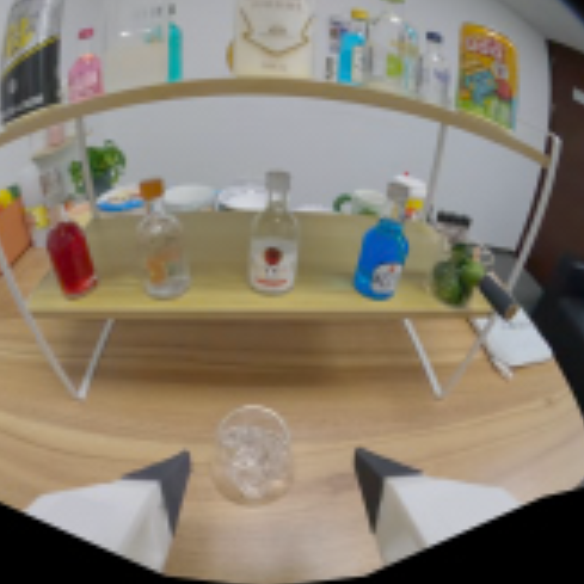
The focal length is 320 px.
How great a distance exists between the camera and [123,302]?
9.44 inches

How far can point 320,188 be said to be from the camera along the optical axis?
2059 millimetres

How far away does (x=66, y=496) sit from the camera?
0.06 m

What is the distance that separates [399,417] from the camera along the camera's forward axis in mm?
351

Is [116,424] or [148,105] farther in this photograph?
[148,105]

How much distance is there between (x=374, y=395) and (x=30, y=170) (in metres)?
0.84

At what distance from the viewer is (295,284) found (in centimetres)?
27.7

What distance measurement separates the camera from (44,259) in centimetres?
56.3

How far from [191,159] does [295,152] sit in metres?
0.67

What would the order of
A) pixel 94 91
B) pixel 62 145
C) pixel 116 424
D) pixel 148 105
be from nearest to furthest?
pixel 94 91, pixel 116 424, pixel 62 145, pixel 148 105

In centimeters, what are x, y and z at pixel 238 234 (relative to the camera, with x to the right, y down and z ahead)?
(-6.0, -6.5, 34.6)

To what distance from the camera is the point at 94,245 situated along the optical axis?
0.32 metres

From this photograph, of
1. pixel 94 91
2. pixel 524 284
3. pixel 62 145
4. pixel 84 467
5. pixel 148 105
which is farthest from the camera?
pixel 524 284

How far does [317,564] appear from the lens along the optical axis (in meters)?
0.21

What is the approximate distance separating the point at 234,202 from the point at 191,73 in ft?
4.95

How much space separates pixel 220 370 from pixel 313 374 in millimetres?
121

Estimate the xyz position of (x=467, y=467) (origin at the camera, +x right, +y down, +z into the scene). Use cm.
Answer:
(22.0, 20.8, 29.1)

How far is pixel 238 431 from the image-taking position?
277mm

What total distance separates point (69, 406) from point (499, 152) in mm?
2891

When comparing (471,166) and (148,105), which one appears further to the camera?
(471,166)

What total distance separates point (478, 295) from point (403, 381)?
6.48 inches

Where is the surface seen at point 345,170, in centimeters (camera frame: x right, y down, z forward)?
(37.4, -82.5, 199.3)

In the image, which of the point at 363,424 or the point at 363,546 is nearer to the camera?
the point at 363,546
